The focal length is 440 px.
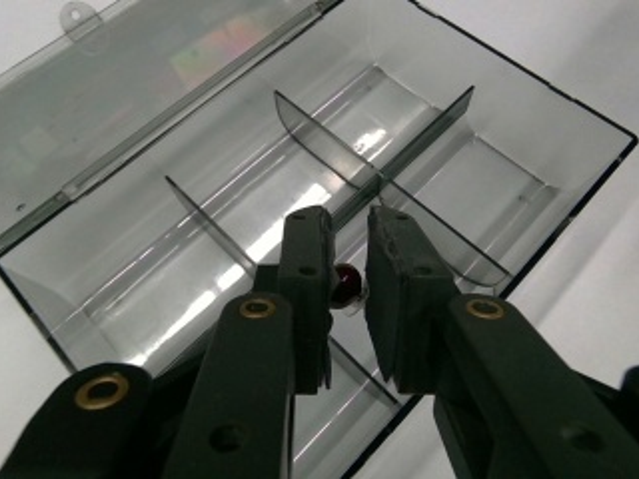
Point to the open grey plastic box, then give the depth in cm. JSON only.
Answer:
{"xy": [530, 158], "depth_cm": 19.7}

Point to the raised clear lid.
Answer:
(120, 90)

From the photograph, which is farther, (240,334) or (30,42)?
(30,42)

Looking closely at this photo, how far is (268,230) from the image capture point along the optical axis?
18.7 centimetres

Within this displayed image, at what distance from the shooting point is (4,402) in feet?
0.531

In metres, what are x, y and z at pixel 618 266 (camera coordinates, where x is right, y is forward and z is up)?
(0.123, 0.179, -0.011)

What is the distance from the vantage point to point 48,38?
9.32 inches

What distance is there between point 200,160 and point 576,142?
0.156m

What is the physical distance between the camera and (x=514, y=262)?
180mm

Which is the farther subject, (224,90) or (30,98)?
(30,98)

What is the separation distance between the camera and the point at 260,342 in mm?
66

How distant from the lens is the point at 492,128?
199 millimetres

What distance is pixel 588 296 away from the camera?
0.174m

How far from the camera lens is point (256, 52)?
6.63 inches

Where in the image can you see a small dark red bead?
(346,282)

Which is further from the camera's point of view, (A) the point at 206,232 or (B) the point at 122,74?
(B) the point at 122,74

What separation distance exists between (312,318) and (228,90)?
11.8cm

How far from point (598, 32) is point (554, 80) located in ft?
0.147

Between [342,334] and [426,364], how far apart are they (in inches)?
3.43

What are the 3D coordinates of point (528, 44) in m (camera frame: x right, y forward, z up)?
(0.110, 0.228, 0.103)
